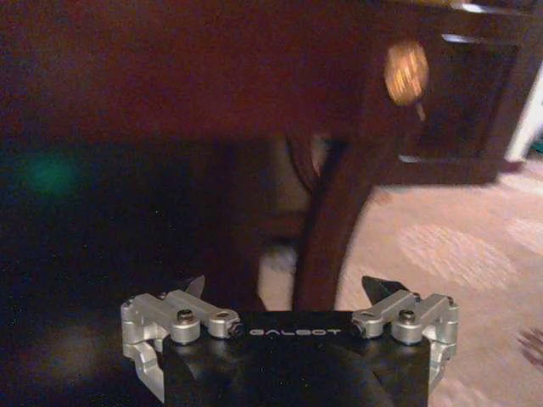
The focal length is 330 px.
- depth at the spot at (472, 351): 0.9 meters
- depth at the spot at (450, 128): 1.9 meters
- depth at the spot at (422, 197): 1.8 meters
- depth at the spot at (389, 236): 1.4 meters
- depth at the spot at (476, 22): 1.6 meters
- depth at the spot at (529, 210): 1.8 meters
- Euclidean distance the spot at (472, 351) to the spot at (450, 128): 1.4 meters
